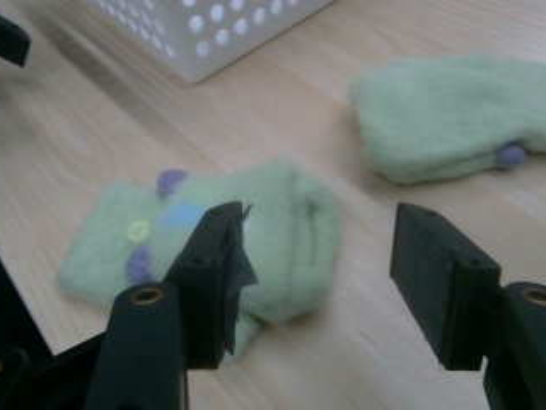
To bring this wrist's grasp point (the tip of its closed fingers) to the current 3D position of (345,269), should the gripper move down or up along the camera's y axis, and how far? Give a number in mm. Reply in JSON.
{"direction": "down", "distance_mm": 22}

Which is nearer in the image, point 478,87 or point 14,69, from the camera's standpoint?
point 478,87

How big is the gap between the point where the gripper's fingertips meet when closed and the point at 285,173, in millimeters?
54

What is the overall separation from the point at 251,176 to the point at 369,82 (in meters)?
0.082

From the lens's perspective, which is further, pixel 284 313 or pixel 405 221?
pixel 284 313

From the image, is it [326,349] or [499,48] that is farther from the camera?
[499,48]

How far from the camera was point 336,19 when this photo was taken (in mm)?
265

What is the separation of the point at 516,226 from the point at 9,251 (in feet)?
0.791

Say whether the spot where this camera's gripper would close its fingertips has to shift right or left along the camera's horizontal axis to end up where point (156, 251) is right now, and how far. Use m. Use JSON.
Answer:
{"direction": "left", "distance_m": 0.057}

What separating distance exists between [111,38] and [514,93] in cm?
26.9

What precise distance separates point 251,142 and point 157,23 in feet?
0.282

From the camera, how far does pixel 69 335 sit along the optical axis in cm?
15.8

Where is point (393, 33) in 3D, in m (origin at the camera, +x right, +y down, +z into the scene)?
(0.082, -0.117, 0.250)

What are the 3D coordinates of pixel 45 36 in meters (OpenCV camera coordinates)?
(-0.175, -0.129, 0.289)

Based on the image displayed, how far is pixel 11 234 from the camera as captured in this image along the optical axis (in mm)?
190

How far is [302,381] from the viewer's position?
13.9 centimetres

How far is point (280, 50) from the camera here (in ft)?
0.826

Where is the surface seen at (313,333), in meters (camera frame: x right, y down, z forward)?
(0.016, 0.052, 0.148)

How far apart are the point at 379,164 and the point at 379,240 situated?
0.036 meters

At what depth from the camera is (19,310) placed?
0.258 meters

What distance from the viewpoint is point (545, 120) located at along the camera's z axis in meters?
0.173

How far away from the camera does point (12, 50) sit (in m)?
0.242

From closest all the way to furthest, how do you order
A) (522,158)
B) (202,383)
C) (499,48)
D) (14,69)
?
(202,383), (522,158), (499,48), (14,69)

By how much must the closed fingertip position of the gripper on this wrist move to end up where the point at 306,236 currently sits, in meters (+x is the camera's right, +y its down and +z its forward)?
(0.002, 0.007, 0.047)

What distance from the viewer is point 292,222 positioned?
6.05 inches

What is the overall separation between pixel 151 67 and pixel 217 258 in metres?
0.221

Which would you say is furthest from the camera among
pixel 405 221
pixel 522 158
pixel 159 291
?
pixel 522 158
